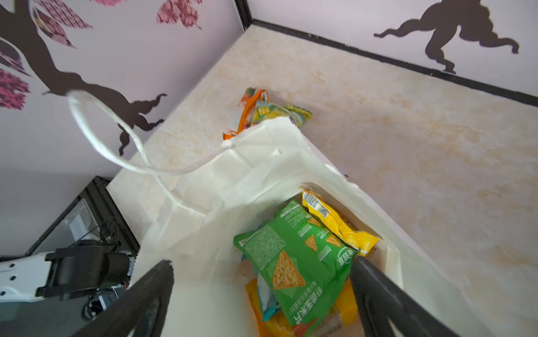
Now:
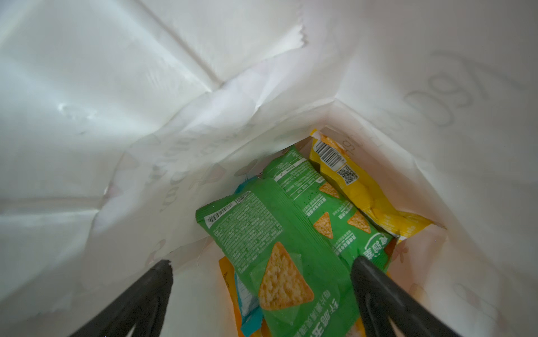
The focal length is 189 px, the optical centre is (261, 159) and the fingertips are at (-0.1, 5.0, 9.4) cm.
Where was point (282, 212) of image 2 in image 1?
[285, 234]
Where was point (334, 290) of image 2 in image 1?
[319, 281]
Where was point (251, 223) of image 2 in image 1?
[267, 241]
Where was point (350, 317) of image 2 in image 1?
[331, 301]
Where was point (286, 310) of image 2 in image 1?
[288, 289]
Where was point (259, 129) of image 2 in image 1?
[269, 185]
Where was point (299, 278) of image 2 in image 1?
[296, 272]
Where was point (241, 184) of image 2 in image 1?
[260, 224]
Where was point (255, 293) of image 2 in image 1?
[270, 280]
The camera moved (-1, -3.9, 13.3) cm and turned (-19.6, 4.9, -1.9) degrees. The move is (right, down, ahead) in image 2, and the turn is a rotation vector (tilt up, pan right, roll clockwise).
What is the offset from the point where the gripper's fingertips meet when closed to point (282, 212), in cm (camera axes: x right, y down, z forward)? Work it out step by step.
Same point in image 1: (285, 234)
Lens distortion: small, but non-square pixels can throw off triangulation
Depth by eye ~ 16.3 cm
Right of the camera ~ 1.8 cm
Down from the camera ~ 4.3 cm
Offset = (right, down, depth) - fingertips = (1.8, 4.3, 16.3) - (-0.1, 5.0, 9.4) = (1.9, -0.7, 6.9) cm
If I closed now, would that point be between the fingertips? no
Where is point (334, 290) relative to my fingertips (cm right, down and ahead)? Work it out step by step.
Same point in image 1: (319, 281)
Lens distortion: small
Without the rotation = (319, 281) rotated by (19.6, -4.9, 1.9) degrees = (293, 203)
Shift in y = 203 - 290 = -87 px
Pixels from centre = 203 - 159 = 44 px
Depth = (focal length * move down - pixels from centre * move ahead) / shift = (189 * (-3.9) - 44 * 13.3) / (-87) = (-737.1 - 585.2) / (-87) = -1322.3 / (-87) = 15.2 cm
Right of the camera ~ 5.9 cm
Down from the camera ~ 9.8 cm
Offset = (right, down, depth) - fingertips = (5.9, 9.8, 15.2) - (-0.1, 5.0, 9.4) = (6.0, 4.8, 5.8) cm
If I closed now, would that point be between the fingertips? no
